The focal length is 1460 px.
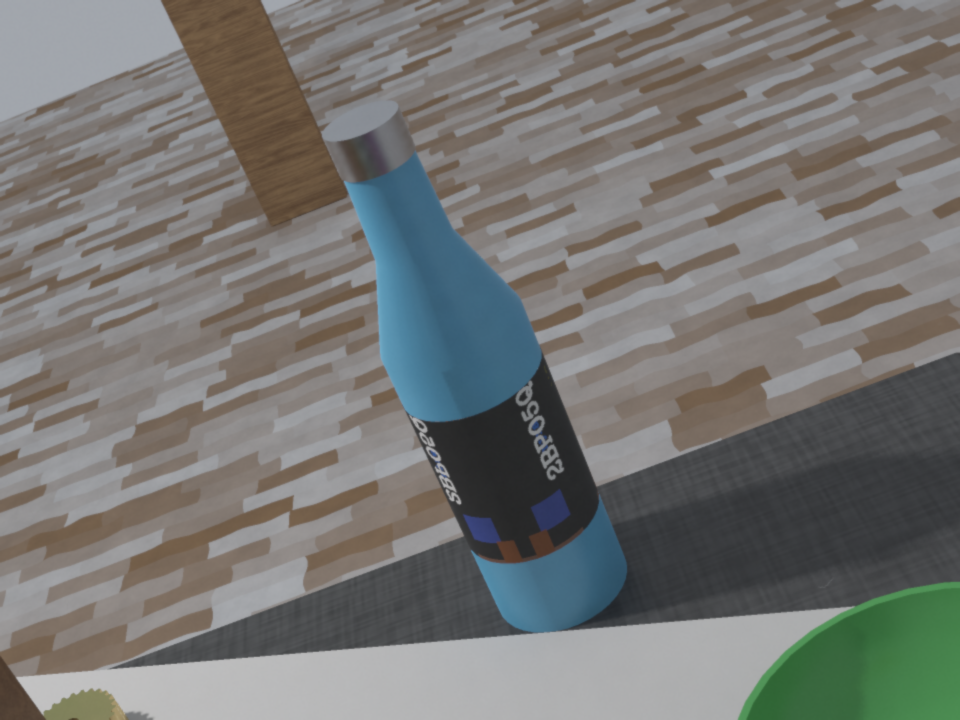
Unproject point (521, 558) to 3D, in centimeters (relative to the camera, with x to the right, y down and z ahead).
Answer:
(1.7, 8.1, 59.8)

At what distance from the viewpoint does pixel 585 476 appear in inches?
23.77

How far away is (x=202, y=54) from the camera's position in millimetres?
3059

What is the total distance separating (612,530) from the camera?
0.627m

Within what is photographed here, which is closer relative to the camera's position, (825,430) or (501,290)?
(501,290)

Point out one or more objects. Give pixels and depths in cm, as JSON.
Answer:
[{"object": "bottle", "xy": [477, 389], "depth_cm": 55.6}]

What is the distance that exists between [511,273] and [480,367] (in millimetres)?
2126

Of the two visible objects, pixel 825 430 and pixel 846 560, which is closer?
pixel 846 560

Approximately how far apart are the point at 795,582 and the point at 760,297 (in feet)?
5.739

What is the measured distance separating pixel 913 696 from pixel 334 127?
11.36 inches

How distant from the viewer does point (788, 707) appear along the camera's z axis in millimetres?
503

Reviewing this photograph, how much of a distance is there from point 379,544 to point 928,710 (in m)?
1.645

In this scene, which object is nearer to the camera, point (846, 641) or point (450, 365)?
point (846, 641)

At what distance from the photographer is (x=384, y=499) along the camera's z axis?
2208 millimetres

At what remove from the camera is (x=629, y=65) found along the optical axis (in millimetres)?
3308

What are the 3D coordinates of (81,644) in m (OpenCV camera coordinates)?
(-0.593, 0.424, 2.176)

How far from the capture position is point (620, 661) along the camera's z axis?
1.936 ft

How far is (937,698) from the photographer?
50.7 cm
